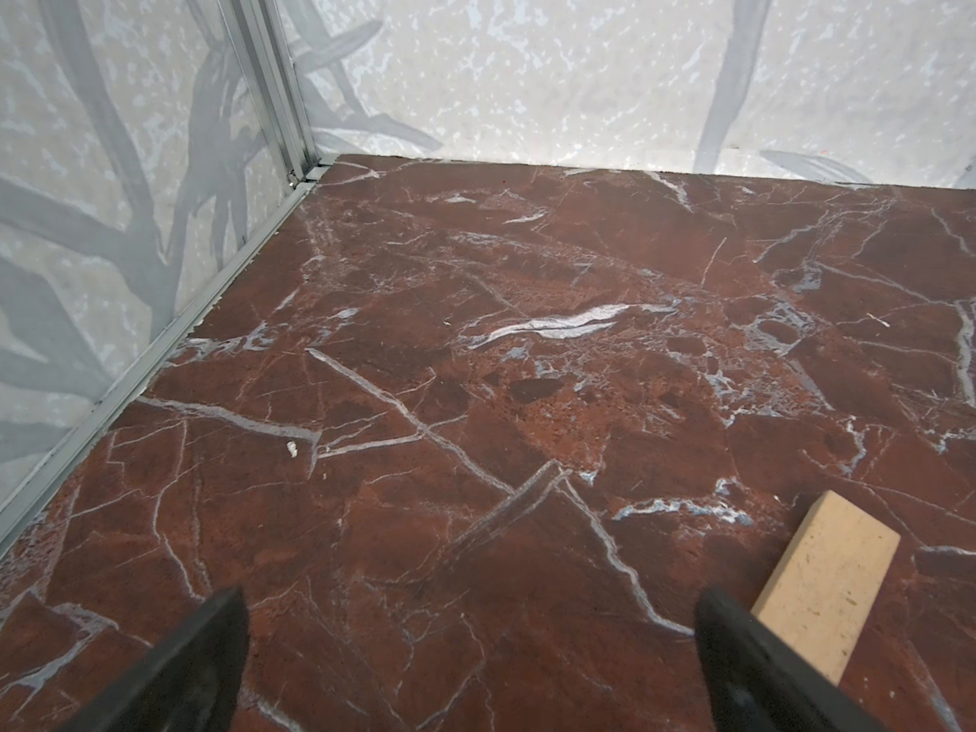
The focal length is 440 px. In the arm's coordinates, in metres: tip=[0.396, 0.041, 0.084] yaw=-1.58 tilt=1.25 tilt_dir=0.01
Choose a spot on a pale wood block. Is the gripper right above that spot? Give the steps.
Pale wood block: at (814, 604)
Going straight down, the gripper lands at: (483, 698)
Gap right in the image ≈ 0.114 m
Gap up in the image ≈ 0.020 m
Image right, in the arm's axes = (cos(yaw), sin(yaw)) = (cos(-1.58), sin(-1.58)) = (-0.009, -1.000)
Image up, in the arm's axes = (-sin(yaw), cos(yaw)) = (1.000, -0.009)
Move = gap right × image right + gap up × image up = 0.114 × (-0.009, -1.000) + 0.020 × (1.000, -0.009) = (0.019, -0.114) m
Target = tip + move = (0.396, 0.041) + (0.019, -0.114) = (0.415, -0.073) m
Length of the move = √(0.019² + (-0.114)²) = 0.116 m
Lined up (within 0.02 m)? 0.116 ≥ 0.02, so no
